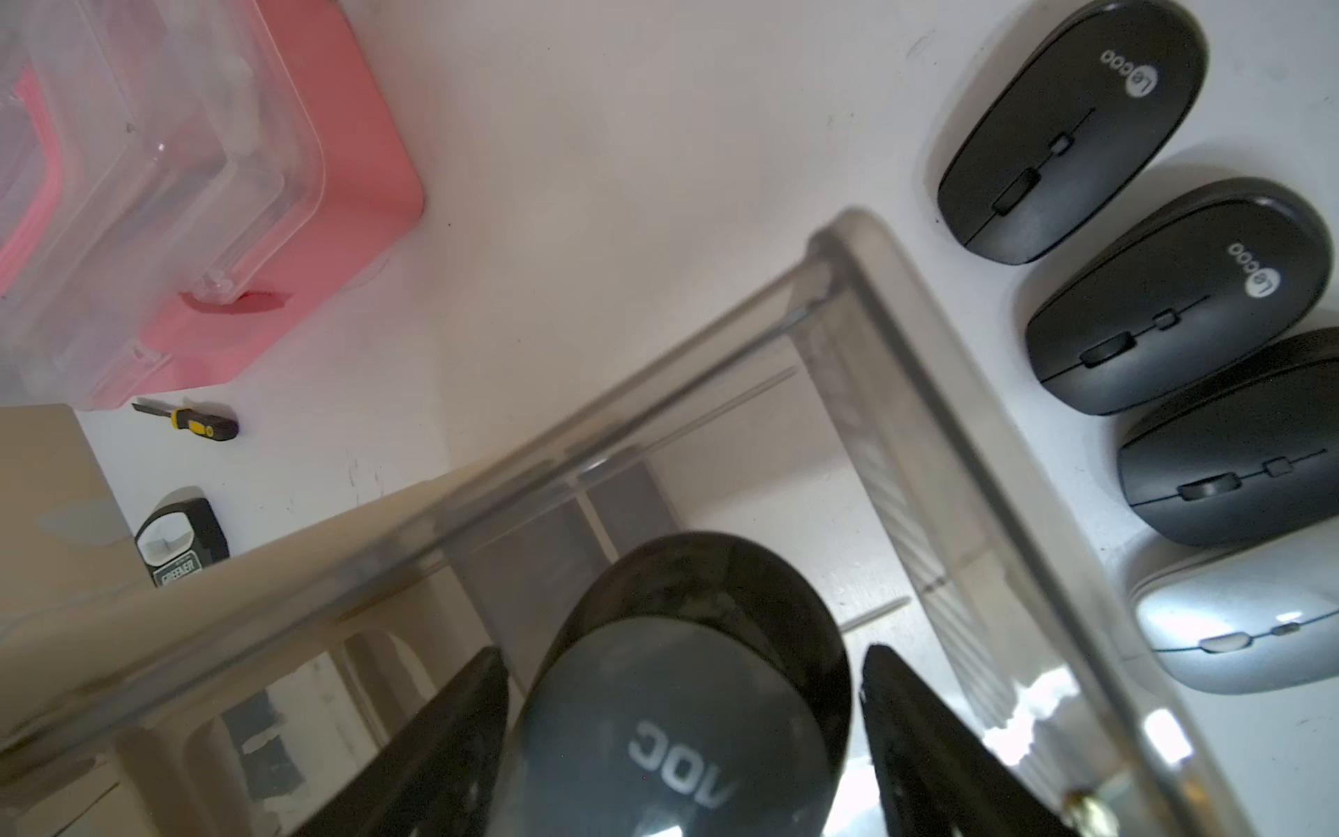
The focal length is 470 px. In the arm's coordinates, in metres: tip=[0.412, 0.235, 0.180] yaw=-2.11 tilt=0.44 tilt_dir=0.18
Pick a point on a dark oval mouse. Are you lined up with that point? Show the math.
Dark oval mouse: pixel (1229, 460)
Going straight down, the gripper lands at: (678, 680)
Offset right in the image ≈ 0.176 m
Offset up in the image ≈ 0.024 m
Image right, in the arm's axes = (cos(yaw), sin(yaw)) = (cos(-2.11), sin(-2.11)) = (-0.513, -0.858)
Image up, in the arm's axes = (-sin(yaw), cos(yaw)) = (0.858, -0.513)
Move = offset right × image right + offset up × image up = 0.176 × (-0.513, -0.858) + 0.024 × (0.858, -0.513) = (-0.070, -0.163) m
Target = tip + move = (0.412, 0.235) + (-0.070, -0.163) = (0.342, 0.072) m
Distance to move = √((-0.070)² + (-0.163)²) = 0.177 m
Lined up (within 0.02 m)? 0.177 ≥ 0.02, so no
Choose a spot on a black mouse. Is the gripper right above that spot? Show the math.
Black mouse: pixel (1095, 102)
Going straight down, the gripper lands at: (678, 680)
Offset right in the image ≈ 0.115 m
Offset up in the image ≈ 0.146 m
Image right, in the arm's axes = (cos(yaw), sin(yaw)) = (cos(-2.11), sin(-2.11)) = (-0.513, -0.858)
Image up, in the arm's axes = (-sin(yaw), cos(yaw)) = (0.858, -0.513)
Move = offset right × image right + offset up × image up = 0.115 × (-0.513, -0.858) + 0.146 × (0.858, -0.513) = (0.066, -0.174) m
Target = tip + move = (0.412, 0.235) + (0.066, -0.174) = (0.478, 0.061) m
Distance to move = √(0.066² + (-0.174)²) = 0.186 m
Lined up (within 0.02 m)? 0.186 ≥ 0.02, so no
